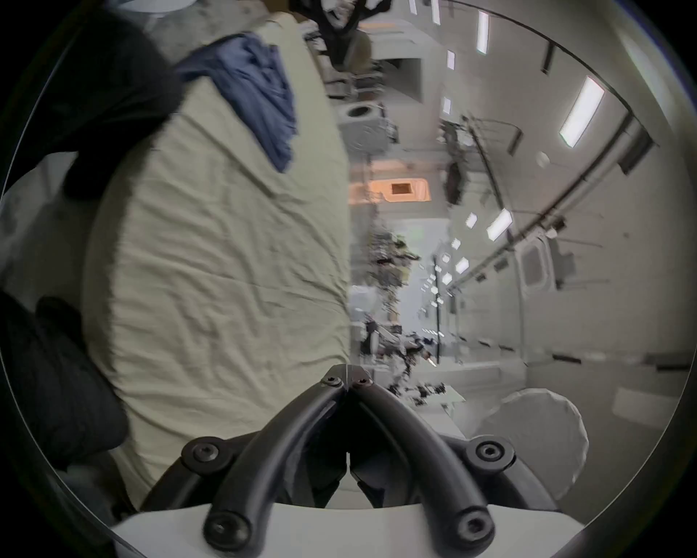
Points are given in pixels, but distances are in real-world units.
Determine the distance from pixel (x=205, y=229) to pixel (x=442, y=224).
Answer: 845.6cm
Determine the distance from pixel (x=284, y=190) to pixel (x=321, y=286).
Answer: 36.5cm
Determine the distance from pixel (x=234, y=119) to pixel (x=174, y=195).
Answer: 19.3cm
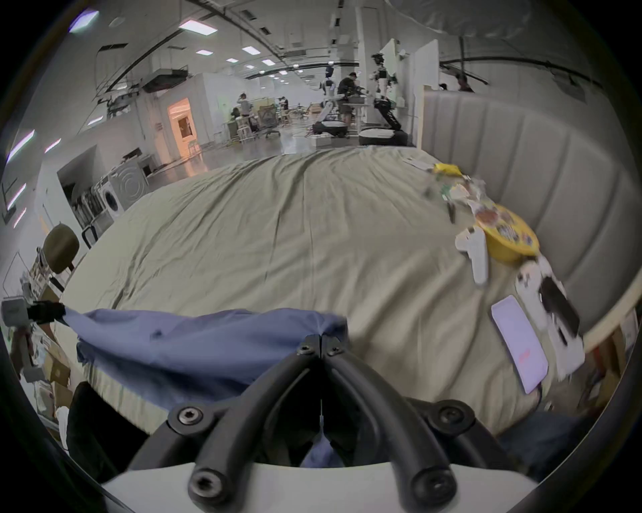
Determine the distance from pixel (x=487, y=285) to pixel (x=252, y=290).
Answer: 41.4cm
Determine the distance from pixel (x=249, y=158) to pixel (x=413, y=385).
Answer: 391.7cm
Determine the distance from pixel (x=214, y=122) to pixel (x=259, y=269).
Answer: 750.8cm
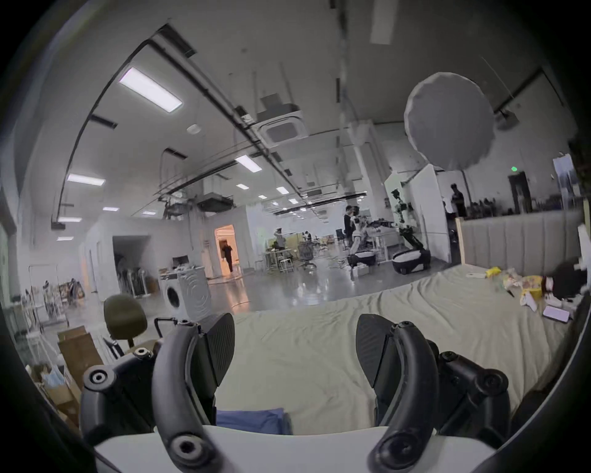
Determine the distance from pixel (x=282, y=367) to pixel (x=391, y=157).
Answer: 758.4cm
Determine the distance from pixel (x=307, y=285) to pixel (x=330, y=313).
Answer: 282.4cm
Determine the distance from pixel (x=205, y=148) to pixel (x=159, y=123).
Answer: 221.6cm
